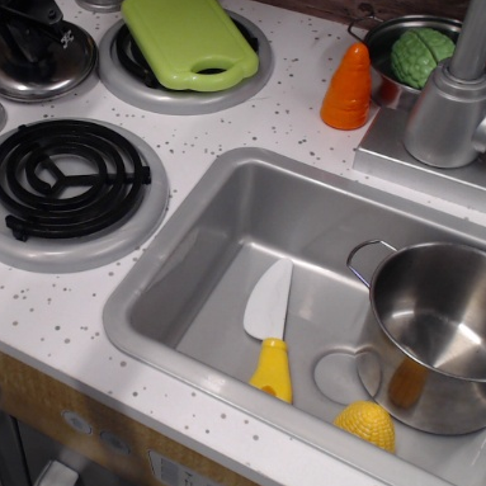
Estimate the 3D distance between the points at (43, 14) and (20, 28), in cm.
2.6
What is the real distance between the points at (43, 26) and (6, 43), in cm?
5.7
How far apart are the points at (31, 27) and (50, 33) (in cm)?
1.4
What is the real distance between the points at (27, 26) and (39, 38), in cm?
1.6
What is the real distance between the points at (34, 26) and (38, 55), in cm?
2.7
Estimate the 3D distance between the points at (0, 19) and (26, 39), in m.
0.04
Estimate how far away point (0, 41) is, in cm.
55.7
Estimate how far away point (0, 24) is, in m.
0.55
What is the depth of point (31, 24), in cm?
51.0
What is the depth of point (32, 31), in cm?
51.4
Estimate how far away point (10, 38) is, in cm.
56.1
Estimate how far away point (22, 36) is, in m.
0.52
